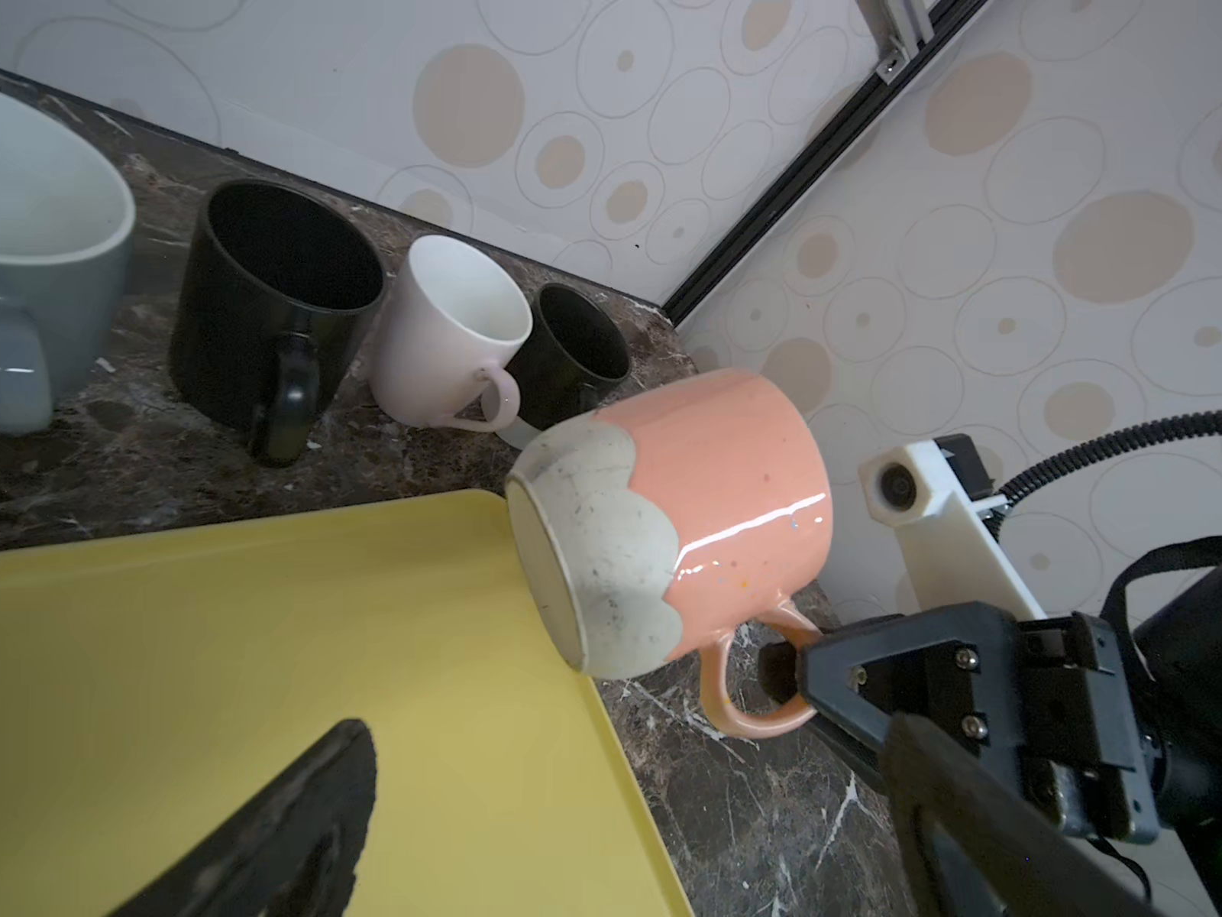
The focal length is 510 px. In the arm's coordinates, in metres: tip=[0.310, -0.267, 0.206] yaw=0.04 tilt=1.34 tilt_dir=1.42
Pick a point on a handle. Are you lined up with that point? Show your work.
Handle: at (751, 727)
Spot straight below the gripper: (298, 907)
Gap right in the image ≈ 0.081 m
Gap up in the image ≈ 0.033 m
Image right, in the arm's axes = (cos(yaw), sin(yaw)) = (cos(0.04), sin(0.04)) = (0.999, 0.040)
Image up, in the arm's axes = (-sin(yaw), cos(yaw)) = (-0.040, 0.999)
Move = gap right × image right + gap up × image up = 0.081 × (0.999, 0.040) + 0.033 × (-0.040, 0.999) = (0.080, 0.036) m
New position = tip + move = (0.310, -0.267) + (0.080, 0.036) = (0.390, -0.231) m
Distance to move = √(0.080² + 0.036²) = 0.088 m
Lined up (within 0.02 m)? 0.088 ≥ 0.02, so no
